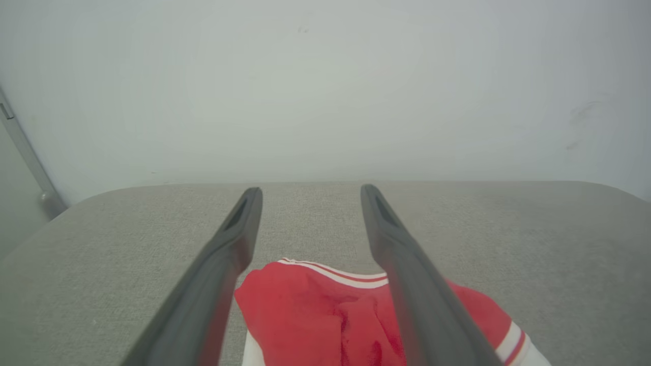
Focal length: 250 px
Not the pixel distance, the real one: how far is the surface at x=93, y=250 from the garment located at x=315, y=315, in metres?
0.301
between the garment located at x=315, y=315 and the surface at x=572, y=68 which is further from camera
surface at x=572, y=68
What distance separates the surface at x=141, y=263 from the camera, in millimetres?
281
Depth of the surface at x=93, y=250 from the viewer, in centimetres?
30.0
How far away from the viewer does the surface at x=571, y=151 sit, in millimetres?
670
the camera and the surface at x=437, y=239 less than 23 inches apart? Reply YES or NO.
YES.
